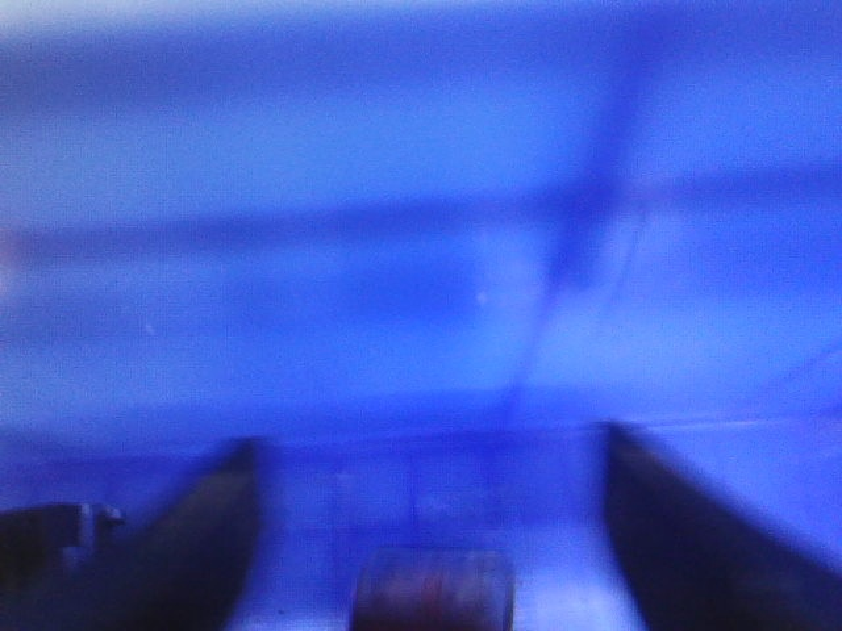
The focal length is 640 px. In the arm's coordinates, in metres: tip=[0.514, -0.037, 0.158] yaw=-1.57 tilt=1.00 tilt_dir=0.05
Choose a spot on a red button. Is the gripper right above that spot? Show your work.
Red button: at (434, 589)
Going straight down, the gripper lands at: (430, 476)
Gap right in the image ≈ -0.004 m
Gap up in the image ≈ -0.006 m
Image right, in the arm's axes = (cos(yaw), sin(yaw)) = (cos(-1.57), sin(-1.57)) = (0.001, -1.000)
Image up, in the arm's axes = (-sin(yaw), cos(yaw)) = (1.000, 0.001)
Move = gap right * image right + gap up * image up = -0.004 * (0.001, -1.000) + (-0.006) * (1.000, 0.001) = (-0.006, 0.004) m
Goal = tip + move = (0.514, -0.037) + (-0.006, 0.004) = (0.508, -0.033) m
Distance to move = sqrt((-0.006)^2 + 0.004^2) = 0.007 m
Lined up (within 0.02 m)? 0.007 < 0.02, so yes
